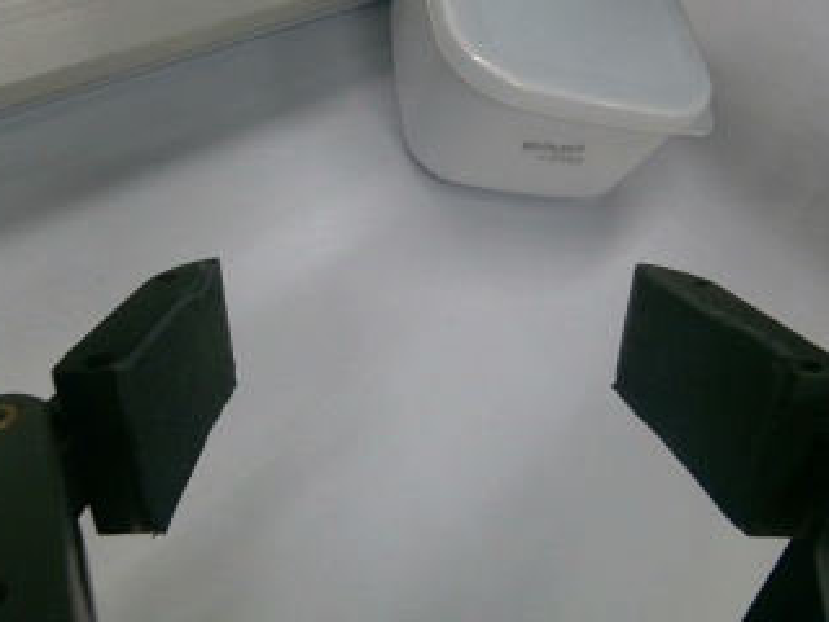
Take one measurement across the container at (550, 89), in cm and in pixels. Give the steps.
Physical size ≈ 12.1 cm
Opposite edges: (400, 99), (711, 99)
Size in pixels = 711 - 400 = 311 px
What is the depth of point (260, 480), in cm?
17.0
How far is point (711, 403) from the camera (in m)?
0.084
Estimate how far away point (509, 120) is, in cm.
20.9
